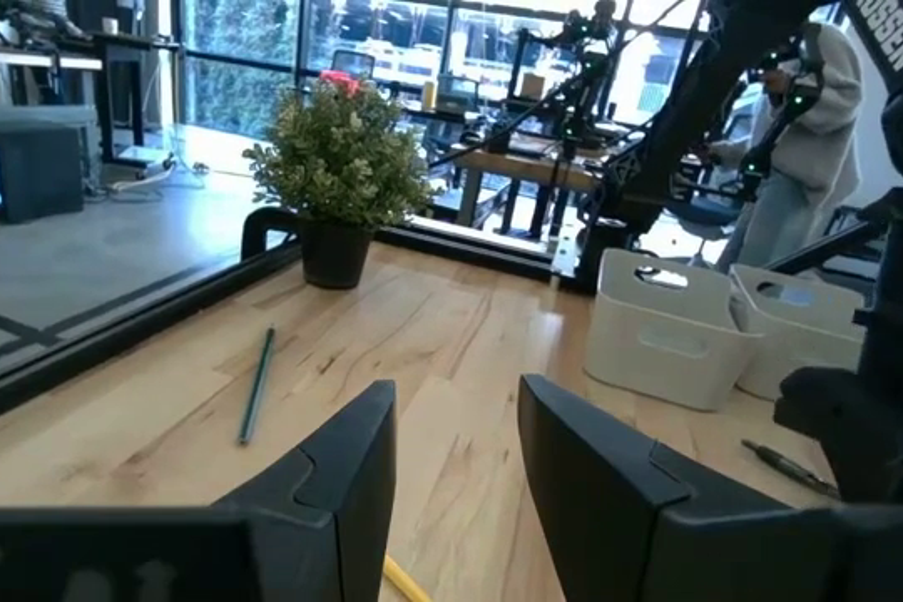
Say how the jaws should travel, in their own frame, to arrive at the black pen seen at <776, 460>. Round it. Say it as you would aloud. Answer: Right by twenty-eight centimetres, down by twenty centimetres, forward by twenty-six centimetres
How far away does the yellow pencil seen at <402, 579> sit from the point where this was shot? Round it. Say it as you would aloud. Answer: Twenty-eight centimetres
lateral/vertical alignment correction for the yellow pencil seen at <402, 579>
Round it. Say it as you would aloud. Answer: Left by one centimetre, down by seventeen centimetres
